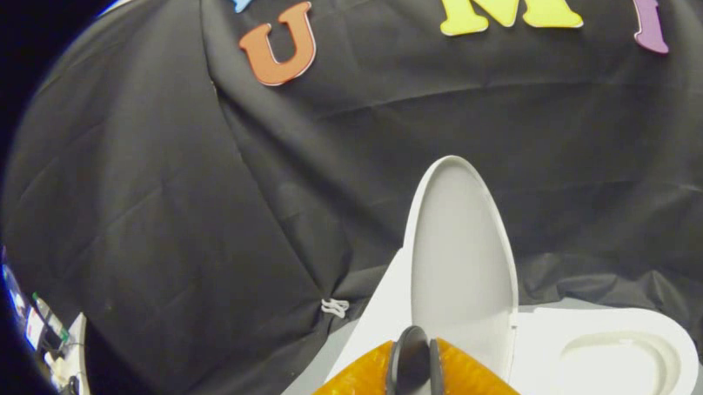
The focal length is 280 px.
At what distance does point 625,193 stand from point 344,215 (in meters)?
1.11

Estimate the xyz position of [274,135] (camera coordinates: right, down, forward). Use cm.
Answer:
(-29.5, -26.8, 100.0)

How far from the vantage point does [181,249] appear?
835 mm

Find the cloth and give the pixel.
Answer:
[150,184]

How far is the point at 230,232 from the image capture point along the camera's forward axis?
995mm

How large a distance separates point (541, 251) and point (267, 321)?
47.62 inches

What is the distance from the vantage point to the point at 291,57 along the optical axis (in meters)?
0.83

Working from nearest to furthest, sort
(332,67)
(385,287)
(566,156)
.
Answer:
(385,287) → (566,156) → (332,67)

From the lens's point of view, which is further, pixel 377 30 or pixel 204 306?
pixel 204 306

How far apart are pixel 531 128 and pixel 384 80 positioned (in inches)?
18.52

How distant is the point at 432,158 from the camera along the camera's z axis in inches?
34.60

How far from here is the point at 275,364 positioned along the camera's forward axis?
103.9 centimetres

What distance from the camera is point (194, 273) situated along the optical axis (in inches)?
34.14

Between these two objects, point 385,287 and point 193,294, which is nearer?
point 385,287

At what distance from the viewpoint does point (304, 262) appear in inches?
50.73

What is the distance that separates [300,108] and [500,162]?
71.1 centimetres

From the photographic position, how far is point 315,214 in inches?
47.60

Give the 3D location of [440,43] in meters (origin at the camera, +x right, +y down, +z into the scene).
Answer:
(0.212, -0.514, 0.654)
